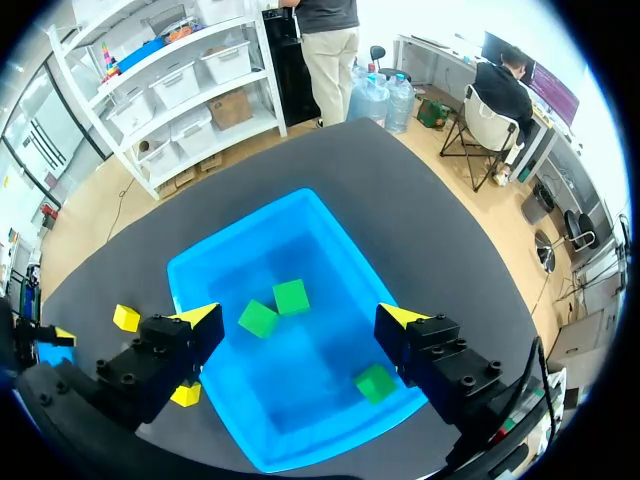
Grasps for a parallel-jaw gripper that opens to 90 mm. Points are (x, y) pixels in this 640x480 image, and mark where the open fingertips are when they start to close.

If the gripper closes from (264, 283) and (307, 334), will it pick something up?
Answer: Yes

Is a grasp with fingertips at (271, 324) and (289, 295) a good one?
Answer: No

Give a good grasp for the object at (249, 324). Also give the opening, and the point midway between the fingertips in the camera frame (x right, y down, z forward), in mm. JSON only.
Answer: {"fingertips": [[266, 291], [291, 329]], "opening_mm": 51, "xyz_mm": [-31, 82, 214]}

